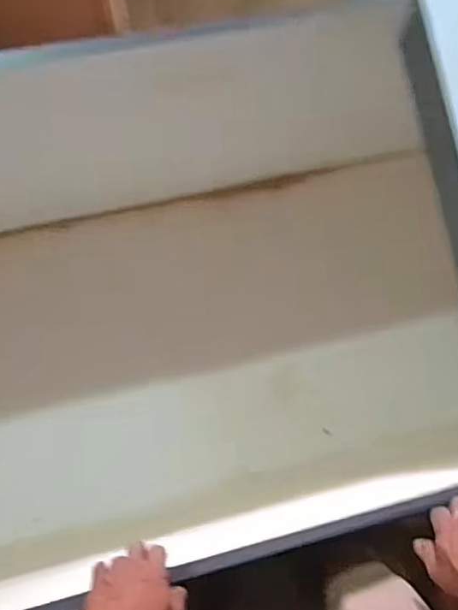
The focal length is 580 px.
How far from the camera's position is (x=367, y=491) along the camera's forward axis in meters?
0.848

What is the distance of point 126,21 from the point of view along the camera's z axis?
130.3 centimetres

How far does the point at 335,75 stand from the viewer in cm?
82.9

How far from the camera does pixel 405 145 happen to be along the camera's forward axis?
0.835m

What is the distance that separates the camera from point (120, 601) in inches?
21.88
